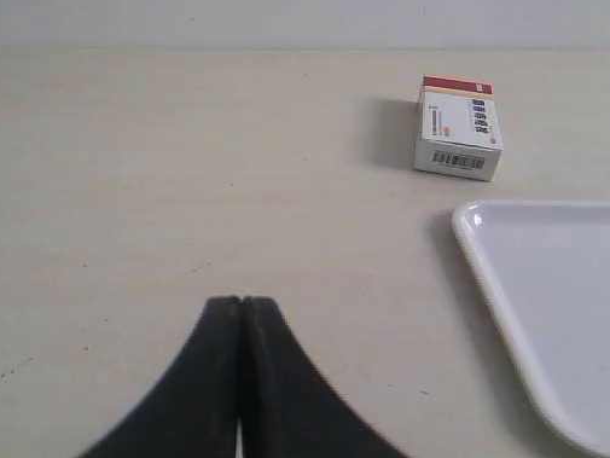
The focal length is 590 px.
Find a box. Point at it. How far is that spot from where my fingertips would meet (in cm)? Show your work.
Where the fingertips would meet: pixel (248, 340), depth ≈ 12.0 cm
Box: pixel (457, 127), depth ≈ 47.0 cm
Forward = object depth - fingertip depth = 47.0 - 12.0 = 35.0 cm
Right of the fingertips ≈ 16.9 cm
Down from the fingertips ≈ -7.5 cm
Total distance = √(forward² + right² + down²) = √(35.0² + 16.9² + (-7.5)²) = 39.6 cm
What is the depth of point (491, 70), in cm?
63.5
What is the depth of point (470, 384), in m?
0.32
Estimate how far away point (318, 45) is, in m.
0.68
